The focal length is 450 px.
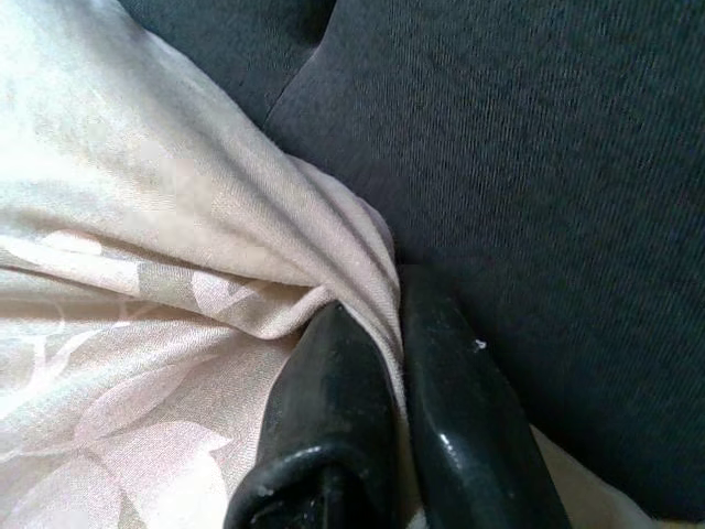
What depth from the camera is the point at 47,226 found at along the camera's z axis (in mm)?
92

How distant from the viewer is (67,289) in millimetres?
93

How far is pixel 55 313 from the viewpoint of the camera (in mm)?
98

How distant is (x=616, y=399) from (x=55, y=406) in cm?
13.3

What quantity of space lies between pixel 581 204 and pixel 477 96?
1.49 inches

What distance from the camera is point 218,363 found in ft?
0.29

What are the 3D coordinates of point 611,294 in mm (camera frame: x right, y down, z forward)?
(65, 8, 110)

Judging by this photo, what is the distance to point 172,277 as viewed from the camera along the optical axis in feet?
0.29

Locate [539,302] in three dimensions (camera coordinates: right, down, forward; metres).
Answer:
(0.050, 0.011, 0.118)

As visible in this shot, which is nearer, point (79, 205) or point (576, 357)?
point (79, 205)

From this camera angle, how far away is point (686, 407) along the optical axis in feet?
0.36

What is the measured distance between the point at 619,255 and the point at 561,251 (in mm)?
13

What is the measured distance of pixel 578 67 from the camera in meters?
0.10

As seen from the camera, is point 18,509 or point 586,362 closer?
point 18,509

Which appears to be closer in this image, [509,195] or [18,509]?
[18,509]

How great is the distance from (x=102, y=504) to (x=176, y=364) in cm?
2.8

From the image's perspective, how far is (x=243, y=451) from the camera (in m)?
0.08

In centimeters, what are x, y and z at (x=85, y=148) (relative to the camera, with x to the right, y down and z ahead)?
(-5.3, -2.2, 8.7)

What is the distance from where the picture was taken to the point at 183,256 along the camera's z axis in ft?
0.28

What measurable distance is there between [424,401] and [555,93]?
0.269 feet

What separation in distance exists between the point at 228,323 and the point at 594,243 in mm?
88
